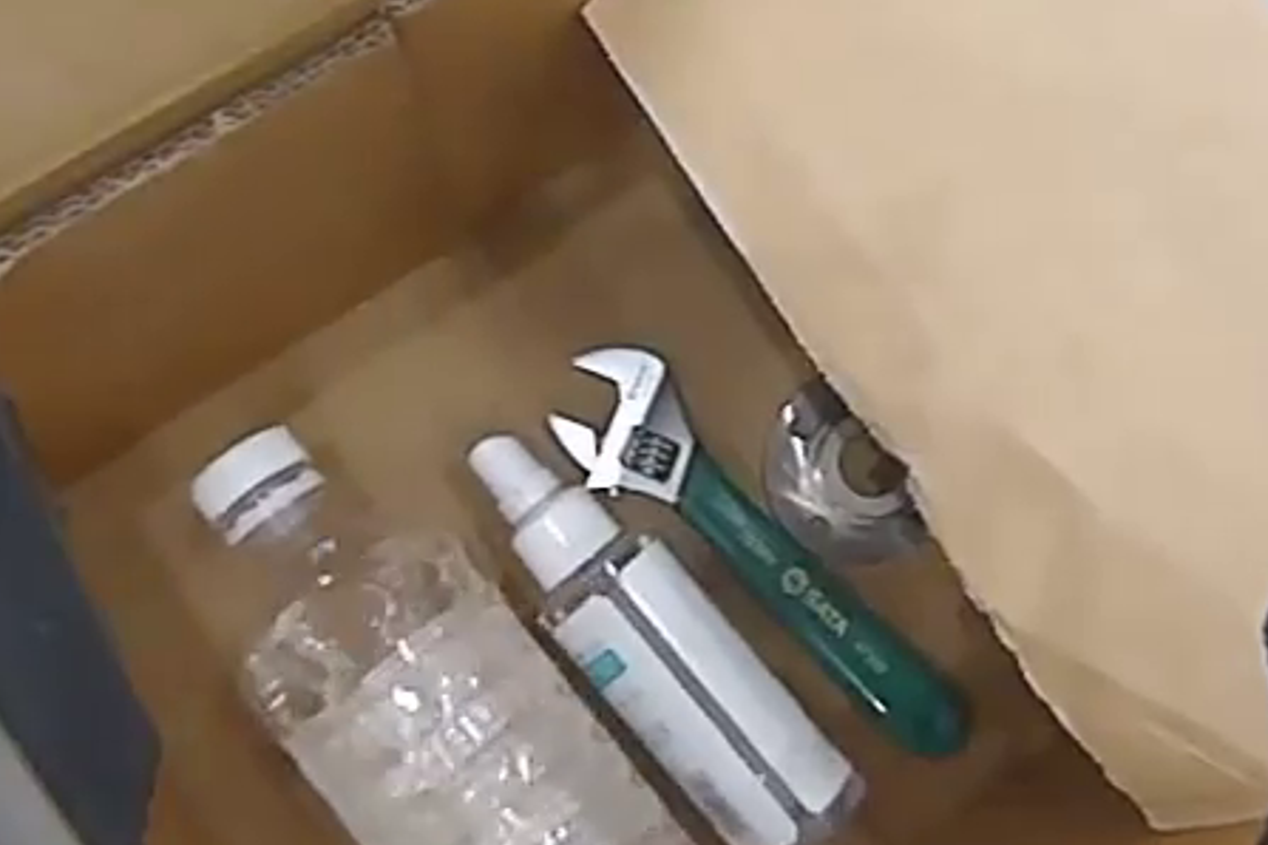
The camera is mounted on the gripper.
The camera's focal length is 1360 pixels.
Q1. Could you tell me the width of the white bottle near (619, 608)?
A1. 0.037 m

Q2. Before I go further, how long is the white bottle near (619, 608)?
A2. 0.135 m

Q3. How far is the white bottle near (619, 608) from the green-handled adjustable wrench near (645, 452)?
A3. 0.045 m

